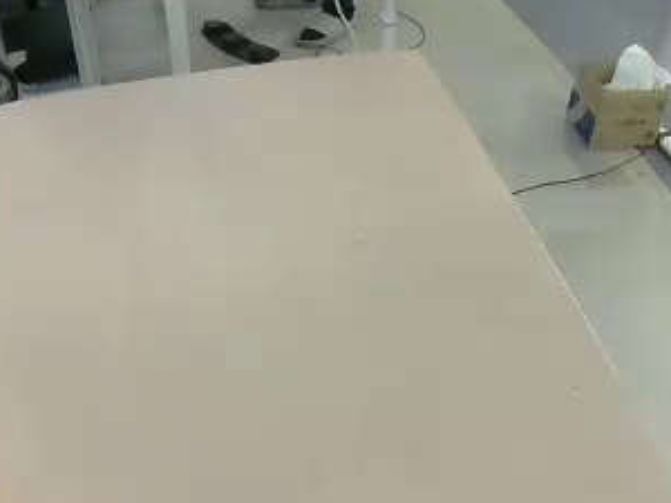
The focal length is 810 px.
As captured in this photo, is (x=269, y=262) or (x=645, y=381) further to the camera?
(x=645, y=381)

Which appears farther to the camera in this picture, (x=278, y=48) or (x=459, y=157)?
(x=278, y=48)

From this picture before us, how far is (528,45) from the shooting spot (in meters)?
2.969

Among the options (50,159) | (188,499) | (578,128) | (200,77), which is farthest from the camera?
(578,128)

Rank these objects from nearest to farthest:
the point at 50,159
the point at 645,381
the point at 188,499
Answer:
the point at 188,499 < the point at 50,159 < the point at 645,381

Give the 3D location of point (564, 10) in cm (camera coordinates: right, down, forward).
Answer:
(97.2, -103.3, 321.8)

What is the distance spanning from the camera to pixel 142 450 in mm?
636

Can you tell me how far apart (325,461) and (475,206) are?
1.190ft

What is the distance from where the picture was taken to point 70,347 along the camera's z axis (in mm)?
712

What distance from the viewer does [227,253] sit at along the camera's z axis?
0.807 metres

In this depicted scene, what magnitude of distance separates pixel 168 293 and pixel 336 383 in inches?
7.59

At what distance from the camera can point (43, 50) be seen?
254.3 centimetres

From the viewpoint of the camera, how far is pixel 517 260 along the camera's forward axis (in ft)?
2.668

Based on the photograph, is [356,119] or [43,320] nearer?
[43,320]

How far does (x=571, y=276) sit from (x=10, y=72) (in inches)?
71.87

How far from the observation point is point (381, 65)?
3.561 ft

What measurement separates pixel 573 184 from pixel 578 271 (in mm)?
383

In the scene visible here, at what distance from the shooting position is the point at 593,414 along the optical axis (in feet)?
2.211

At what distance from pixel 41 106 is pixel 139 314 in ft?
1.372

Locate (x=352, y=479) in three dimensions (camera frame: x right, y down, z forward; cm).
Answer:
(1.4, 18.1, 62.1)

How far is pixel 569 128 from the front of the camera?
2.557 metres

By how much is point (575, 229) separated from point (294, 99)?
1.391 metres

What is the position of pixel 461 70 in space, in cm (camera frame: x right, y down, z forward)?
(45.0, -64.7, 279.0)
